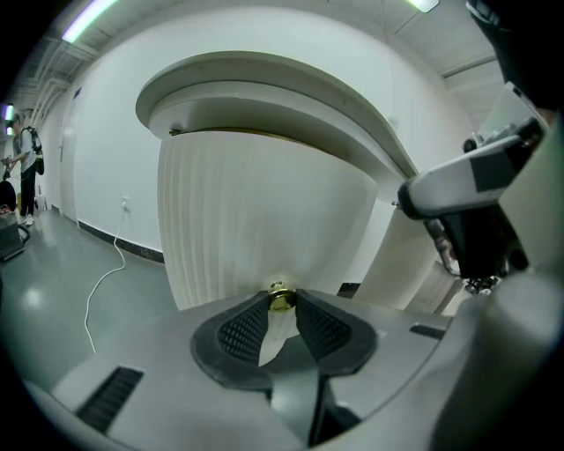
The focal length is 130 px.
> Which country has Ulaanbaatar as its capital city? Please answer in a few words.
Mongolia
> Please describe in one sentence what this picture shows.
A wide-angle view from a gripper shows its dark fingers at a metallic knob on a white, ribbed piece of furniture, in a white-walled room with a grey floor and a person standing at the far left.
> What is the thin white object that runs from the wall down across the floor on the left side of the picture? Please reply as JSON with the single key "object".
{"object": "white power cord"}
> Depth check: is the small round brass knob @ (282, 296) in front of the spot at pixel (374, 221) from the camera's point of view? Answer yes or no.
yes
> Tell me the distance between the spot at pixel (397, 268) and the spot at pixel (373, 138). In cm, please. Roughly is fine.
61 centimeters
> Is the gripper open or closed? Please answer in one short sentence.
The gripper appears to be nearly closed, with its fingertips together at the knob.
